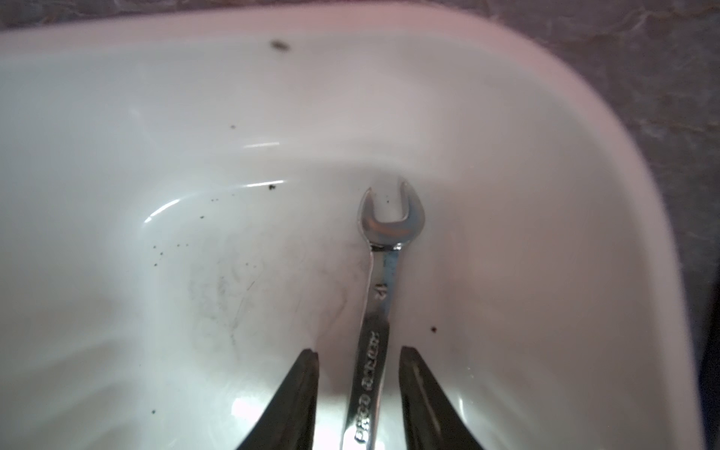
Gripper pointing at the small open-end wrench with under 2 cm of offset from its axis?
no
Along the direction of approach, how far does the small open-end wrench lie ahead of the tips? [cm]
3.0
